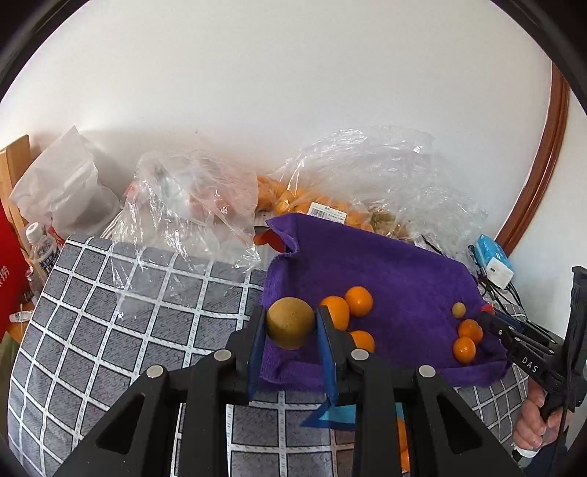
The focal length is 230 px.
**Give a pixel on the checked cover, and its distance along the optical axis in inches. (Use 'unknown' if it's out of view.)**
(110, 312), 6 in

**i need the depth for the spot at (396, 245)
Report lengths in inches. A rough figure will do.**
12 in

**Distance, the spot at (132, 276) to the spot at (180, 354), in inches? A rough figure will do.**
4 in

